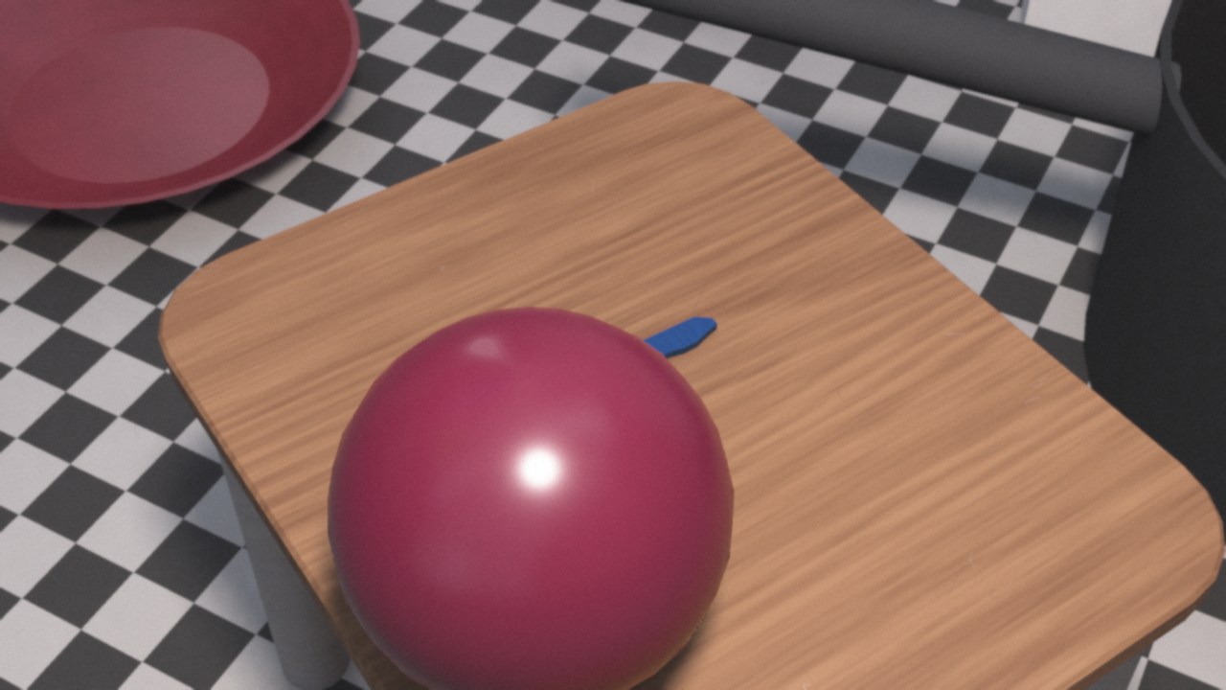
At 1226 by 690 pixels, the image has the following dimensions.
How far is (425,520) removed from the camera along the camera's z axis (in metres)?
0.224

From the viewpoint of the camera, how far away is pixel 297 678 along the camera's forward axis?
0.422 metres

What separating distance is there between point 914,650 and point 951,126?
0.362 meters

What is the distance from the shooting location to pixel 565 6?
0.658 metres

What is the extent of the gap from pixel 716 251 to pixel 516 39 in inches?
12.57

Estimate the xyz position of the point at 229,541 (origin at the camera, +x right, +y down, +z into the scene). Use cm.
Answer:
(-11.5, 5.9, 46.2)

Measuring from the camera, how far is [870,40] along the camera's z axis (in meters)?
0.432

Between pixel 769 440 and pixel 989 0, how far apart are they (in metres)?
0.410

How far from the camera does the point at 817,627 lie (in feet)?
0.910

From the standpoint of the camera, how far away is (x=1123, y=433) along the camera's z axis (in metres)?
0.309

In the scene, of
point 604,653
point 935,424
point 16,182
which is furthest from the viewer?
point 16,182

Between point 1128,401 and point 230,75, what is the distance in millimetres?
367

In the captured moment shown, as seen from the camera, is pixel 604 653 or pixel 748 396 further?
pixel 748 396

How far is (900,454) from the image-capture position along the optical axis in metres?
0.305

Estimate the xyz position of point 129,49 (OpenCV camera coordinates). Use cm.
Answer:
(-19.8, -12.1, 63.0)

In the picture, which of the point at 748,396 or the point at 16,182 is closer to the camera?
the point at 748,396

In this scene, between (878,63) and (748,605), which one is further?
(878,63)

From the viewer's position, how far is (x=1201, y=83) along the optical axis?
0.511 m

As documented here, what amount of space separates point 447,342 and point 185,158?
0.374 metres

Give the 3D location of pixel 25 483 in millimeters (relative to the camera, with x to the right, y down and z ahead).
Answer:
(-183, 43, 478)

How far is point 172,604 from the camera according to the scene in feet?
1.465

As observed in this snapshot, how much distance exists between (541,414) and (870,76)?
43.0 cm

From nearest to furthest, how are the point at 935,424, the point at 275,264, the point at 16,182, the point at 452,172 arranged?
the point at 935,424 < the point at 275,264 < the point at 452,172 < the point at 16,182
